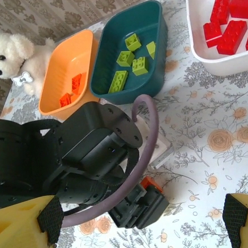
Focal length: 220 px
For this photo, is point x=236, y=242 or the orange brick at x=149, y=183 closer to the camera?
It looks like point x=236, y=242 is nearer.
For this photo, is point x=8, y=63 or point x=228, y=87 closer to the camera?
It looks like point x=228, y=87 is nearer.
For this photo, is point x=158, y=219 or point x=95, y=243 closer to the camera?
It looks like point x=158, y=219 is nearer.
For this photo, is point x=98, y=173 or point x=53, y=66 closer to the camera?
It looks like point x=98, y=173 is nearer.
